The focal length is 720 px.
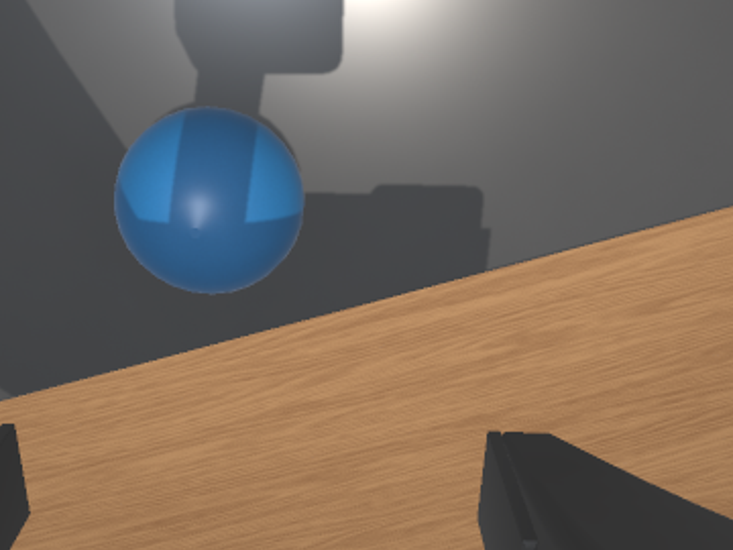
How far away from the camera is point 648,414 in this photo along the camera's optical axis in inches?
47.53

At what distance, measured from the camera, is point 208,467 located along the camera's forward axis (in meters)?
1.211

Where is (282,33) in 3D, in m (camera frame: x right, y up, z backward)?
(-0.027, 0.077, -0.227)

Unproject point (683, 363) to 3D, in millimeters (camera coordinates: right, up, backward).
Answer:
(511, -143, -1171)

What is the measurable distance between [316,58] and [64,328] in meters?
0.136

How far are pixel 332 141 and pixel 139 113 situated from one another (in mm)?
65

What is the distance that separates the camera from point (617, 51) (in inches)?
9.22

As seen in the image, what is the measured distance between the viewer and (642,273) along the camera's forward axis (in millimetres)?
1104

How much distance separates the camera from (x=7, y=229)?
24.9cm

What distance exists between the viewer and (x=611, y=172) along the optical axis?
25.0cm

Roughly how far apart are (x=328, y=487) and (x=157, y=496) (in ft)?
0.960

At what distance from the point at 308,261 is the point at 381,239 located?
0.091 feet

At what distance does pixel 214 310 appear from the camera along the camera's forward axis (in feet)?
0.868

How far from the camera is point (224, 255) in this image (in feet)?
0.648
